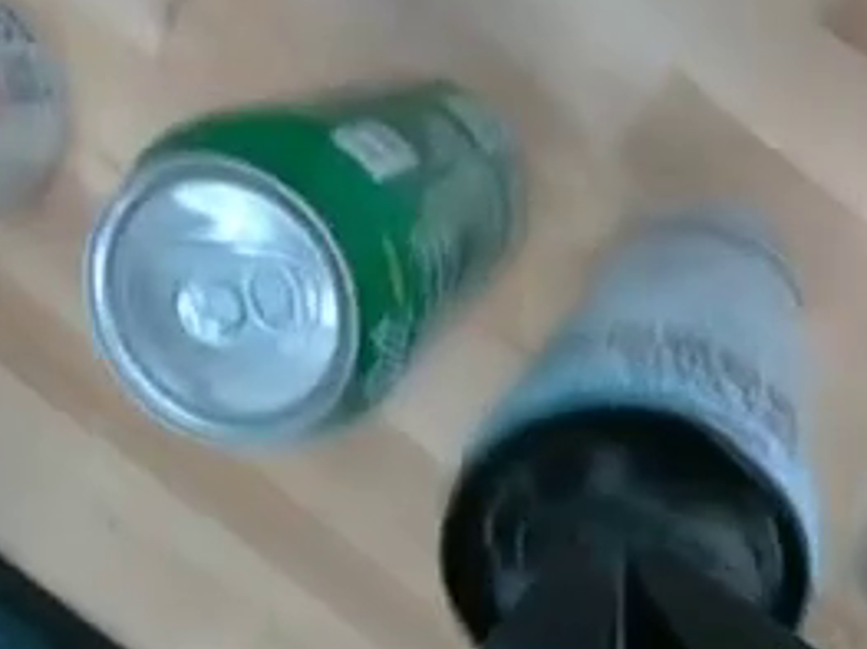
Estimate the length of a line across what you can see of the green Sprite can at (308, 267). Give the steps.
Real span ≈ 6.0 cm
Opposite edges: (284, 106), (333, 425)
Apparent span = √((333 - 284)² + (425 - 106)²) = 323 px
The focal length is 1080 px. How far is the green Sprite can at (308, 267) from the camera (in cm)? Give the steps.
Distance = focal length × real span / apparent span = 1080 × 6.0 / 323 = 20.1 cm
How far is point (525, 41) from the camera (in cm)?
28.3
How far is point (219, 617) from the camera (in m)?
0.375
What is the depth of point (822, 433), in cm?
30.4
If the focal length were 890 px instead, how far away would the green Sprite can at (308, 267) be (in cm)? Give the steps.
Distance = focal length × real span / apparent span = 890 × 6.0 / 323 = 16.5 cm
